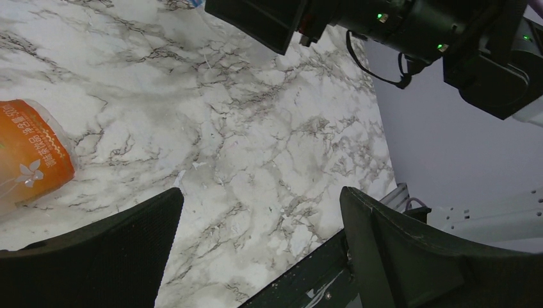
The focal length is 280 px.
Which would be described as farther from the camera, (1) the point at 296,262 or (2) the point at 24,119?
(1) the point at 296,262

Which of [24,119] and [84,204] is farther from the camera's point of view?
[84,204]

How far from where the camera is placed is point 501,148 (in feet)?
2.17

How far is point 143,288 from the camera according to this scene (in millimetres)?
103

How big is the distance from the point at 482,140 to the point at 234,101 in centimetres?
64.8

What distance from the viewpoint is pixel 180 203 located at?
0.15 meters

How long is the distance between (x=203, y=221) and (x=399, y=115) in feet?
2.22

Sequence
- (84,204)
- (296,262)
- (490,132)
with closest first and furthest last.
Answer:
(84,204)
(296,262)
(490,132)

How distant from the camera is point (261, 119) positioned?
1.360 feet

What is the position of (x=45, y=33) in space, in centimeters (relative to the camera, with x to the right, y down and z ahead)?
(-19.3, -10.5, 23.3)

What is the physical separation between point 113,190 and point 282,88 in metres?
0.30

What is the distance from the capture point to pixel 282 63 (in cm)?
47.6

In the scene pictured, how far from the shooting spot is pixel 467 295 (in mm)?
58

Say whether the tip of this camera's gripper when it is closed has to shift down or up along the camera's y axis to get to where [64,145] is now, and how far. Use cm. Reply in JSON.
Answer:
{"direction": "up", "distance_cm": 2.6}

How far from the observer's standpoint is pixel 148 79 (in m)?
0.29

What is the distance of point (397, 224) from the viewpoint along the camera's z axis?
0.298 feet

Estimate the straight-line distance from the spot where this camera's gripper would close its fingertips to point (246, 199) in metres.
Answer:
0.22

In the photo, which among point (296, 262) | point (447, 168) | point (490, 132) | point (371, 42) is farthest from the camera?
point (371, 42)

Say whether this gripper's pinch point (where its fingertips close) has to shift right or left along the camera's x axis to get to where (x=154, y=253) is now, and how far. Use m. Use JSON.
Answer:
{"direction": "left", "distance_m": 0.042}

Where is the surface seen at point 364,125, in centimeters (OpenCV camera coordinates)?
(22.4, -8.0, 68.9)

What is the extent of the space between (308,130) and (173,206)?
38.9 centimetres

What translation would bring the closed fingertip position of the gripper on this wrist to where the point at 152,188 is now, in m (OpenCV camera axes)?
(-0.115, 0.012, 0.129)

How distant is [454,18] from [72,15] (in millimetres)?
328

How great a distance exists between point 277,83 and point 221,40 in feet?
0.38

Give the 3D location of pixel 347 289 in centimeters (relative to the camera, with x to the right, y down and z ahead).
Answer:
(13.4, 23.9, 50.2)

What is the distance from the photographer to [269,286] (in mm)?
372
